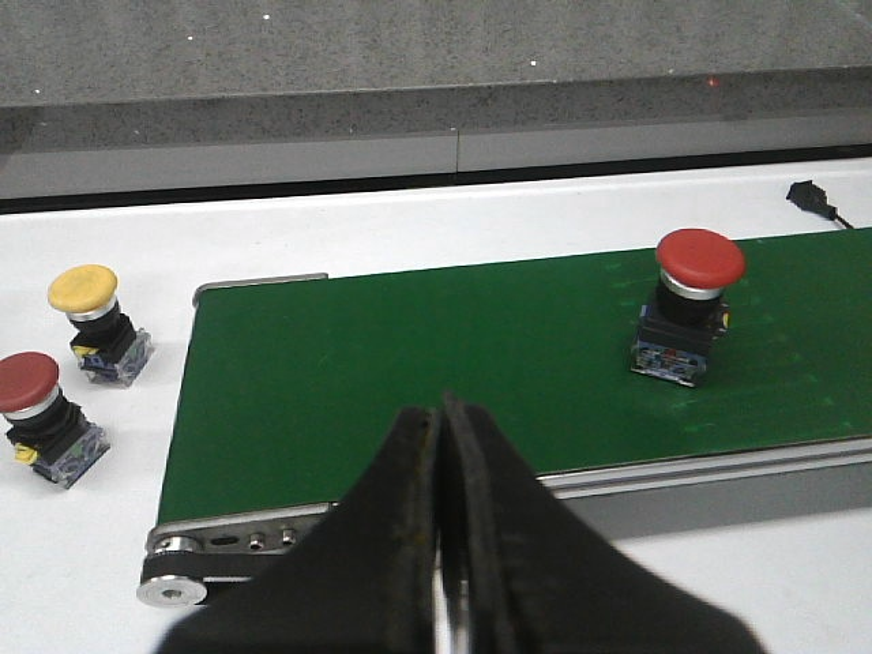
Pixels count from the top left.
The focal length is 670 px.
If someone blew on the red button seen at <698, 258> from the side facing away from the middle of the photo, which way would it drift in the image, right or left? left
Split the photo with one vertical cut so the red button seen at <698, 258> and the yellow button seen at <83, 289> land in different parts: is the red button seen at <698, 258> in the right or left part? right
